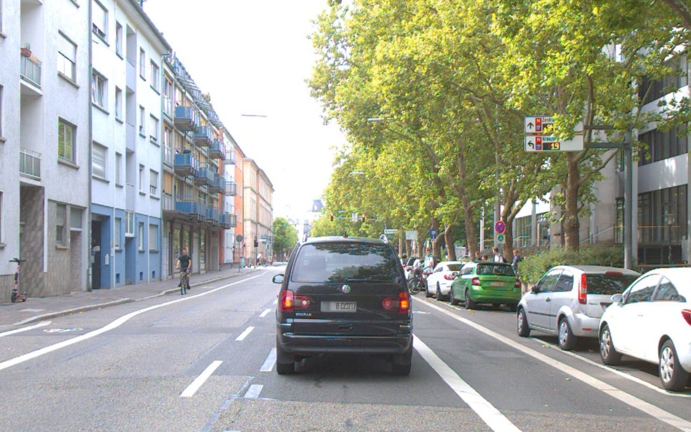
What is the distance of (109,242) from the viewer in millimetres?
37592

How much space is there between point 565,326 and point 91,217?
23433 millimetres

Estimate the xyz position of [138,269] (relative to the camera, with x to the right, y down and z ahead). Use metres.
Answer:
(-10.18, 2.54, 42.71)

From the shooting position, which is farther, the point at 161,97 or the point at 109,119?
the point at 161,97

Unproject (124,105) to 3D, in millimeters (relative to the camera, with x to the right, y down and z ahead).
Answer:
(-10107, -4789, 39982)

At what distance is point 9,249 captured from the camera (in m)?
25.4

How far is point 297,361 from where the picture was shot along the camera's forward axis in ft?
35.6

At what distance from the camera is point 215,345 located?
1455 cm

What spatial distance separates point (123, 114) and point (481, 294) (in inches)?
822

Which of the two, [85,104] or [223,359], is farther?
[85,104]

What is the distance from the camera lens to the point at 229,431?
734 cm

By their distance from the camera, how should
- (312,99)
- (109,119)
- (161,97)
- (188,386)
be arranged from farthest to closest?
1. (312,99)
2. (161,97)
3. (109,119)
4. (188,386)

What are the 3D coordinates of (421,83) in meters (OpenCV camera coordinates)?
(2.40, -3.95, 27.41)

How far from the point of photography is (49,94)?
1147 inches

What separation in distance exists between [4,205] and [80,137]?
8087mm

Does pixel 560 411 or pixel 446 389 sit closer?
pixel 560 411

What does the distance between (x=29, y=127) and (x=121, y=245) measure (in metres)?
11.6

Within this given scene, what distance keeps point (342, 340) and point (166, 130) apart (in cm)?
4365

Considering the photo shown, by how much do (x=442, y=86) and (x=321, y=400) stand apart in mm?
18965

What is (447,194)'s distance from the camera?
193ft

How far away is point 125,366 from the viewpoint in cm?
1171

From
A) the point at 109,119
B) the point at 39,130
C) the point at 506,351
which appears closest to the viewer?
the point at 506,351

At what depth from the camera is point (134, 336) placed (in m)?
16.1
